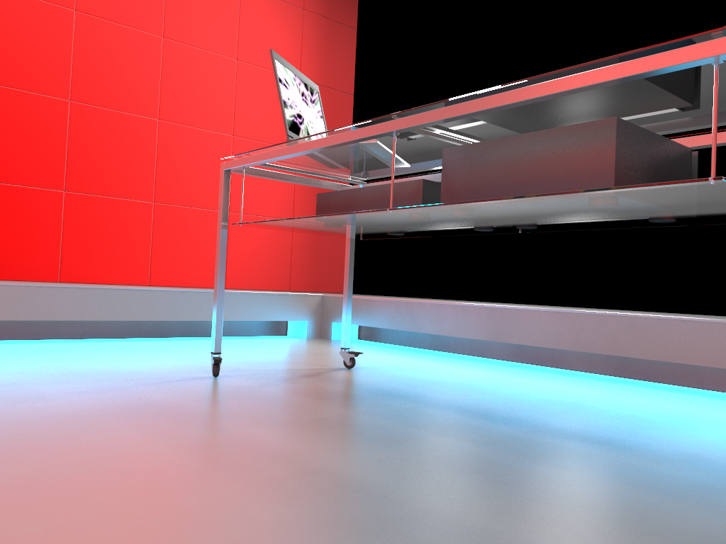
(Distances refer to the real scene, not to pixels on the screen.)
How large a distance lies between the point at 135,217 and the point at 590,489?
3.25 metres

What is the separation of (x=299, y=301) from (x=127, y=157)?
132cm

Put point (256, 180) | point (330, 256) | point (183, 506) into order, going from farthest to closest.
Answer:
1. point (330, 256)
2. point (256, 180)
3. point (183, 506)

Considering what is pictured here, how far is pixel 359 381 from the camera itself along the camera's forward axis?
201cm

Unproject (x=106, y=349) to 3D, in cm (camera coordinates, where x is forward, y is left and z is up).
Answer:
(256, 104, -32)

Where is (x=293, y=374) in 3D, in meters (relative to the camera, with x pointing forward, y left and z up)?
(2.10, 0.23, -0.34)

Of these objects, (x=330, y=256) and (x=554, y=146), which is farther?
(x=330, y=256)

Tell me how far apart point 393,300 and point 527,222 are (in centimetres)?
166

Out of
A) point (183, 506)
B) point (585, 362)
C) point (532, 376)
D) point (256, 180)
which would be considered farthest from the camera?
point (256, 180)

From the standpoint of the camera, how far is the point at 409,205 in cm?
156

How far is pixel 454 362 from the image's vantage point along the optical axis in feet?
8.83

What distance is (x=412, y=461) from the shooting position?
110 centimetres

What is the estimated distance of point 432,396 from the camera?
180 cm

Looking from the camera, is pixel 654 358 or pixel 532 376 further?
pixel 532 376

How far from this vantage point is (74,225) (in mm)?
3468

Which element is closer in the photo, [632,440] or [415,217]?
[632,440]

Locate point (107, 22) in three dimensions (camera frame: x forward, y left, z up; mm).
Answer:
(3569, 1451, 1418)

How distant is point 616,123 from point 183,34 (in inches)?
132

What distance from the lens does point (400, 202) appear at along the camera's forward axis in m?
1.58

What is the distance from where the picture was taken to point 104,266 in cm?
357

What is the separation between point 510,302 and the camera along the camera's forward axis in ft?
11.7

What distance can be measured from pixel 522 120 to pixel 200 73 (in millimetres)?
3042

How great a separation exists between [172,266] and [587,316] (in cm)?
250
